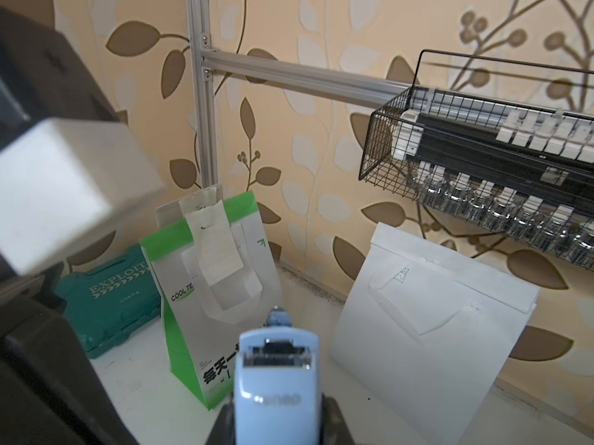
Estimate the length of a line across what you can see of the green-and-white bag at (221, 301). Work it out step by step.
Physical size: about 20.3 cm
Edge pixels: (162, 316), (280, 287)
Size in the image = sqrt((280 - 162)^2 + (316 - 287)^2) = 122 px
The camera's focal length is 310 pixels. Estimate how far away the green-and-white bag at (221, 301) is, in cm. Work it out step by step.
Depth = focal length * physical size / size in the image = 310 * 20.3 / 122 = 51.6 cm
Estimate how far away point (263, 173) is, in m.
0.71
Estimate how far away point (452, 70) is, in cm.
44.8
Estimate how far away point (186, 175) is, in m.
0.82
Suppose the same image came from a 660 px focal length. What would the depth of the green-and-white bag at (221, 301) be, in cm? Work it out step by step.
Depth = focal length * physical size / size in the image = 660 * 20.3 / 122 = 109.8 cm
